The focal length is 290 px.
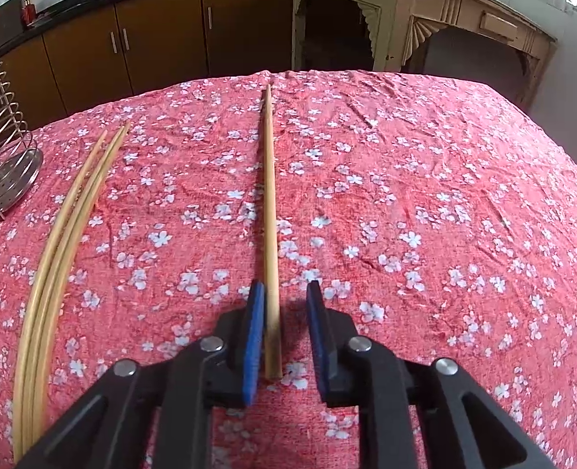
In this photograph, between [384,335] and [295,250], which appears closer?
[384,335]

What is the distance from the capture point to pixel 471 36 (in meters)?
0.732

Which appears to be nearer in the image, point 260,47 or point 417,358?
point 417,358

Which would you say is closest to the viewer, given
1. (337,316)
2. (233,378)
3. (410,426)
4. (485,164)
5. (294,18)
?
(410,426)

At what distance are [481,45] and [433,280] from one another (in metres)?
1.213

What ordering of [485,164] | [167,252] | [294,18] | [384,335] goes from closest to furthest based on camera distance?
[384,335], [167,252], [485,164], [294,18]

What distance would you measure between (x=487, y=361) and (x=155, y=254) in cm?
18.3

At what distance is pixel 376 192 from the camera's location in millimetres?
178

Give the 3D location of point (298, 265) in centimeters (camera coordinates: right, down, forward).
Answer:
(0.5, 1.5, 14.2)

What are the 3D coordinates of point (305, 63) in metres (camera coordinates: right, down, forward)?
(0.073, -0.704, 1.029)

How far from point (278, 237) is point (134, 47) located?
1.289m

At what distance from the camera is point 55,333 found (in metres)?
0.106

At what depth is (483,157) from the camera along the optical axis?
0.220 m

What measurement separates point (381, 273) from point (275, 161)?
104 mm

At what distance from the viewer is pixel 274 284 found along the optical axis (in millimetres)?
132

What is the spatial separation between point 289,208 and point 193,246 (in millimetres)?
58

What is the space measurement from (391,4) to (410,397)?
667 millimetres

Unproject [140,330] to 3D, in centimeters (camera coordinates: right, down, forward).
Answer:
(-6.8, 4.5, 11.5)

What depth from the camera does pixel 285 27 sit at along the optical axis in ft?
3.476

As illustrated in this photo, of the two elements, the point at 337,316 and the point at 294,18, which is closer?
the point at 337,316

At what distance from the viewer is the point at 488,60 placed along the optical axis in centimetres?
80.7

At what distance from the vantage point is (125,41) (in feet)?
2.845

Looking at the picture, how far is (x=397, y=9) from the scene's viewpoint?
0.428 meters
